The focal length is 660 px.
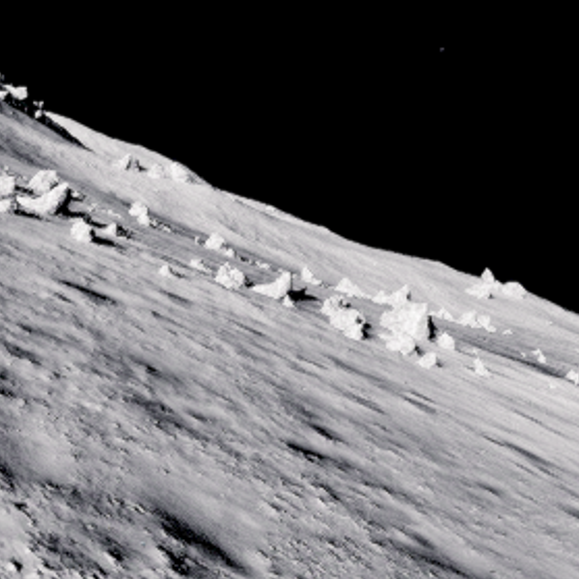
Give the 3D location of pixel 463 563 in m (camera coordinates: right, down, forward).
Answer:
(1.68, 2.56, 6.94)

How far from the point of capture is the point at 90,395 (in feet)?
25.4

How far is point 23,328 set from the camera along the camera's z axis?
931 centimetres

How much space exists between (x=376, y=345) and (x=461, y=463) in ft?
26.5

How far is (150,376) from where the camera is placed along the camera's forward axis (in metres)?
9.22

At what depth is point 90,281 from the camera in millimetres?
14463

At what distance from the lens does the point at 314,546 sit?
6.15 metres

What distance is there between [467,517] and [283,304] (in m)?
12.6

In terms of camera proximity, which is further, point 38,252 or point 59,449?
point 38,252

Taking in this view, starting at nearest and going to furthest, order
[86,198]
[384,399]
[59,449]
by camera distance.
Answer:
[59,449]
[384,399]
[86,198]

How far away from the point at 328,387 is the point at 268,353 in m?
1.56

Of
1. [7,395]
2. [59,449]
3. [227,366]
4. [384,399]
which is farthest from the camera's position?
[384,399]

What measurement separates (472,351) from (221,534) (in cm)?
1736

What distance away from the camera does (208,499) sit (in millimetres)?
6300

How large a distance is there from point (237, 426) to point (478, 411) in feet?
23.8

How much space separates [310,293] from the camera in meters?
26.5

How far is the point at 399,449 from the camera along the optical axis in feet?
32.6

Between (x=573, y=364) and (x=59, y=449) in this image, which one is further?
(x=573, y=364)

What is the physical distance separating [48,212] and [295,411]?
18.5 m

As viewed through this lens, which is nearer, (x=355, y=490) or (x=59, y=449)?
(x=59, y=449)

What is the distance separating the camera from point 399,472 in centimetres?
897

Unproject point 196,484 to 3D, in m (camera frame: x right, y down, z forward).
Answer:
(-0.86, 1.73, 6.50)

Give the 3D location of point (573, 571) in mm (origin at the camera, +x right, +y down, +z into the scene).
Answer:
(3056, 2945, 7749)
